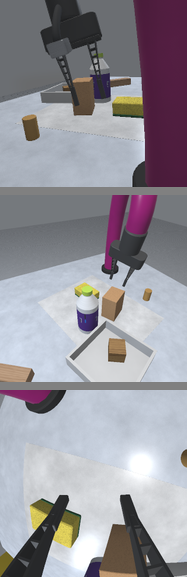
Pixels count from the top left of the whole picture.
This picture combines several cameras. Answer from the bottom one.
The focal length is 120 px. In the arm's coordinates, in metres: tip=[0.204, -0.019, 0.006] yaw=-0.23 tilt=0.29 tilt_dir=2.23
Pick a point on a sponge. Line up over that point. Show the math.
Sponge: at (66, 525)
Spot straight below the gripper: (106, 481)
Error right in the picture ≈ -0.055 m
Error up in the picture ≈ -0.062 m
Picture right, in the arm's axes = (cos(yaw), sin(yaw)) = (cos(-0.23), sin(-0.23)) = (0.974, -0.228)
Picture up, in the arm's axes = (-sin(yaw), cos(yaw)) = (0.228, 0.974)
Move = error right × picture right + error up × picture up = -0.055 × (0.974, -0.228) + (-0.062) × (0.228, 0.974) = (-0.068, -0.048) m
Goal = tip + move = (0.204, -0.019) + (-0.068, -0.048) = (0.136, -0.067) m
Length of the move = √((-0.068)² + (-0.048)²) = 0.083 m
Lined up already (within 0.02 m)? 0.083 ≥ 0.02, so no
